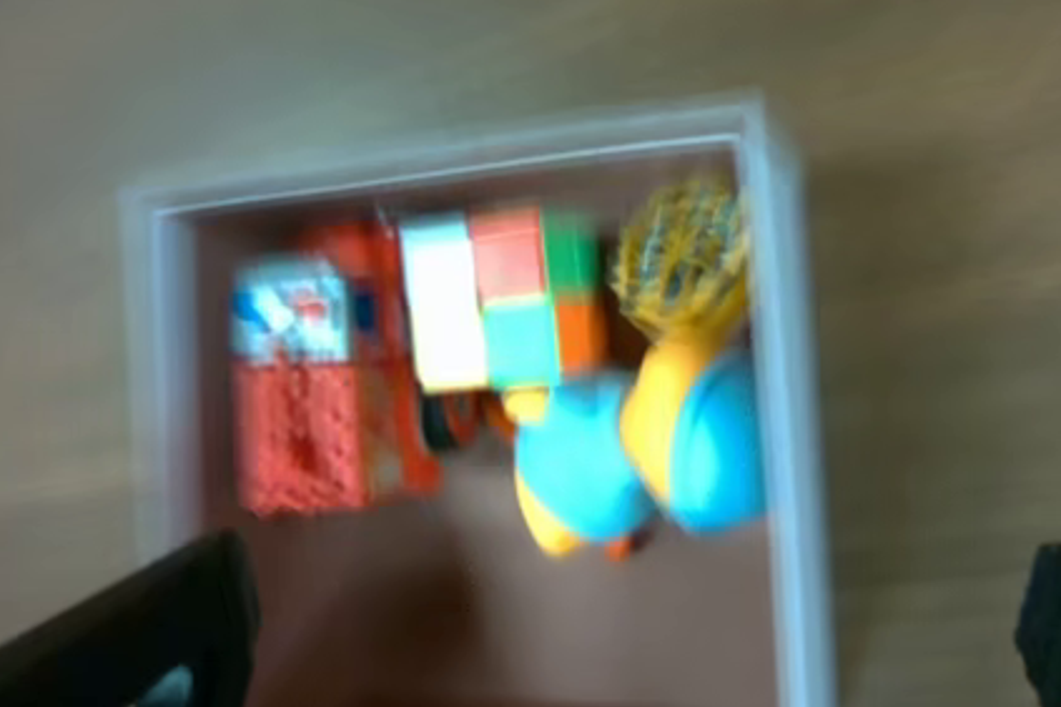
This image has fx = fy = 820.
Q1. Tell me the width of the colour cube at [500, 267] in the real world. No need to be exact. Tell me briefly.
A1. About 6 cm across.

